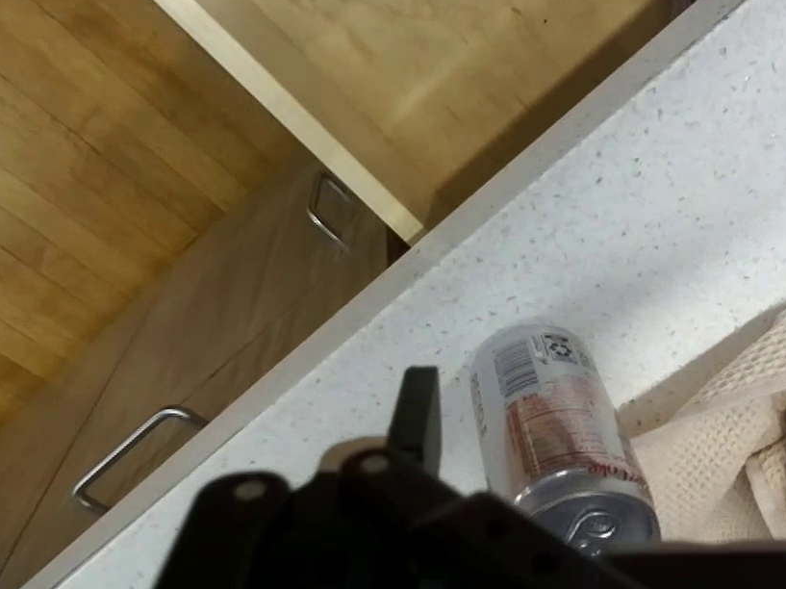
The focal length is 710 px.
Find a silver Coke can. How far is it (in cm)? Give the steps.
Position in the image: (558, 426)
Endpoints: (486, 476), (616, 418)
Apparent span = √((616 - 486)² + (476 - 418)²) = 142 px
Actual span ≈ 5.2 cm
Distance from the camera = focal length × actual span / apparent span = 710 × 5.2 / 142 = 26.0 cm
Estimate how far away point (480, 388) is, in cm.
28.6
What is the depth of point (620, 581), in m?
0.08
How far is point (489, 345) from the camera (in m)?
0.30
